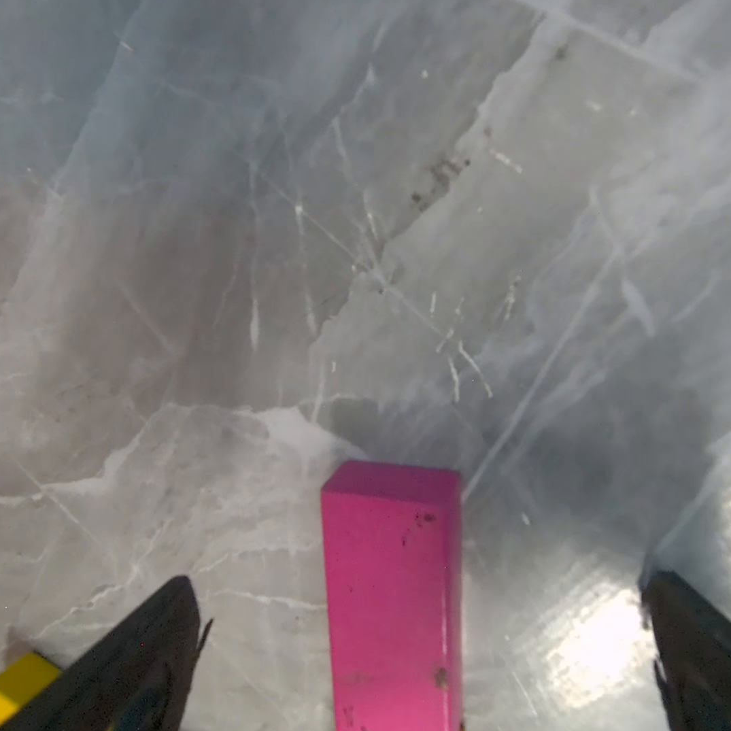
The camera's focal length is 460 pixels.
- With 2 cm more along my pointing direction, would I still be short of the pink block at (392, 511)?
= no
